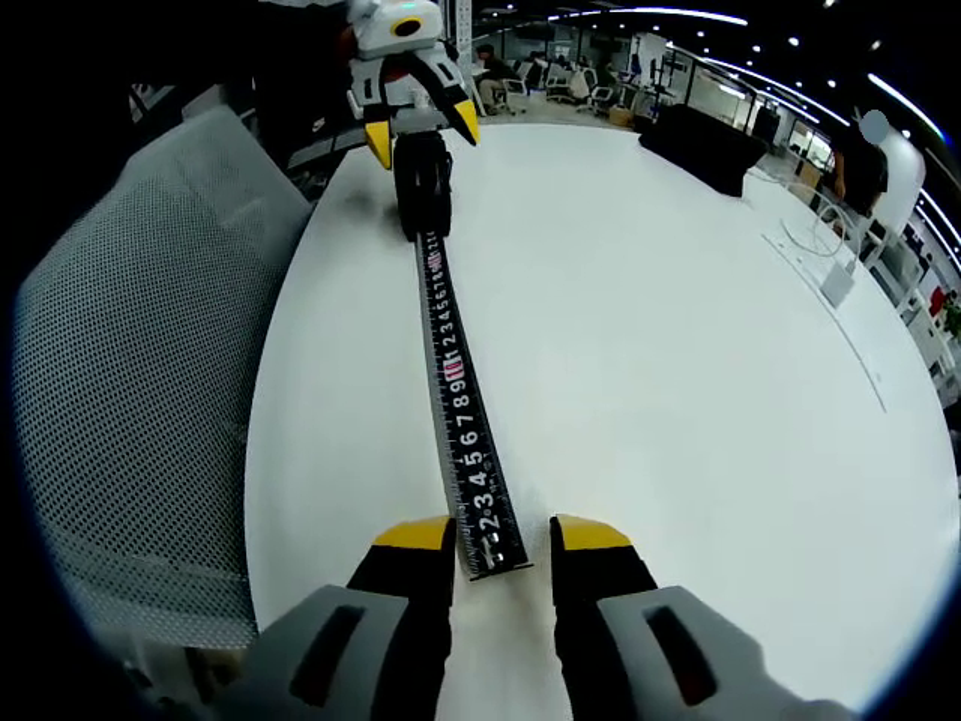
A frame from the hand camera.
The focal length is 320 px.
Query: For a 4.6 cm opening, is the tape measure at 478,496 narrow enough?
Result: yes
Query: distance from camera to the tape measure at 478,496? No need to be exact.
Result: about 13 cm
